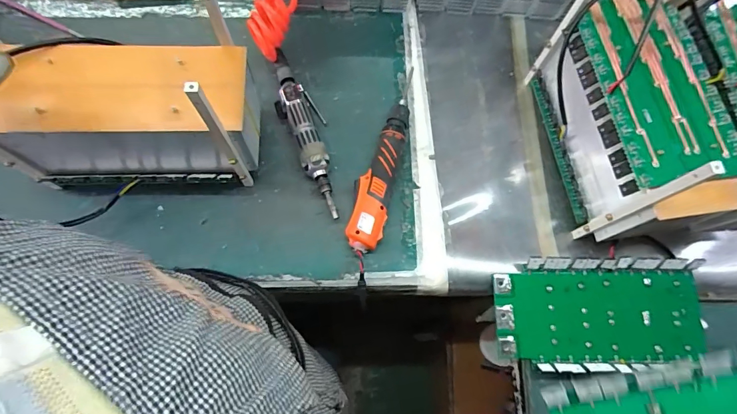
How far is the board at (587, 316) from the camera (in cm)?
56.2
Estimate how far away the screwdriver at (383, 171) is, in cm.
60.4
